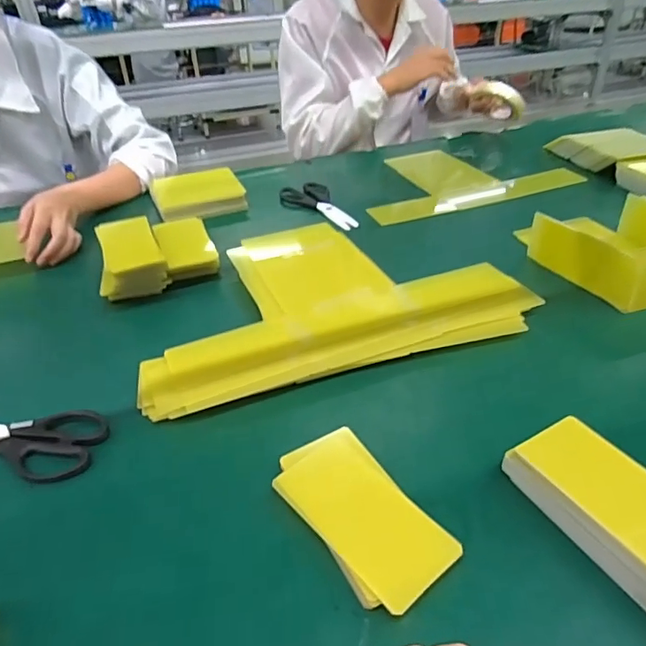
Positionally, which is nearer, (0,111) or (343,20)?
(0,111)

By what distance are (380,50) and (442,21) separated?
187mm

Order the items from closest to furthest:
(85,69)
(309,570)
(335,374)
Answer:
1. (309,570)
2. (335,374)
3. (85,69)

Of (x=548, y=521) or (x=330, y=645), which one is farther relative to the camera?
(x=548, y=521)

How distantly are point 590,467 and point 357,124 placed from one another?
2.921 feet

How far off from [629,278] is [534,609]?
1.319 feet

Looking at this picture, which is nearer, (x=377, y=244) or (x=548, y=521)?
(x=548, y=521)

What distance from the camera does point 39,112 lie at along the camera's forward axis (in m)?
0.88

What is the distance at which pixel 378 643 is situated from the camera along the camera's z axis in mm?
316

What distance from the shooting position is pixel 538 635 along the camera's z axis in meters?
0.31

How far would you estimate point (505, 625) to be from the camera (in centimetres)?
32.1

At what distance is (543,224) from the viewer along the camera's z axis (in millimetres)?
658

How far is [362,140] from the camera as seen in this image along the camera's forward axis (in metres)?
1.14

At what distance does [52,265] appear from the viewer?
2.343ft

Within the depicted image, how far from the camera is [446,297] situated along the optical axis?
1.906 feet

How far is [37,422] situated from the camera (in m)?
0.47

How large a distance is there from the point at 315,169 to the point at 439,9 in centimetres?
46.4

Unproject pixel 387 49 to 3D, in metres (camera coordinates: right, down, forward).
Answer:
(0.142, -0.604, 1.097)

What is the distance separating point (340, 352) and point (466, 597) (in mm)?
253

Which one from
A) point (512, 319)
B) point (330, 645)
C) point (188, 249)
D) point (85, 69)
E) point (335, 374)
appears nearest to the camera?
point (330, 645)

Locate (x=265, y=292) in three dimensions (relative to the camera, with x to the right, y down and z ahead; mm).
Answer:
(-70, -37, 608)

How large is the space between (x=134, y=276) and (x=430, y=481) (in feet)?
1.40

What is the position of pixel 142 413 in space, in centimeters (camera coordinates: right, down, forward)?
(-16.9, 8.5, 46.8)
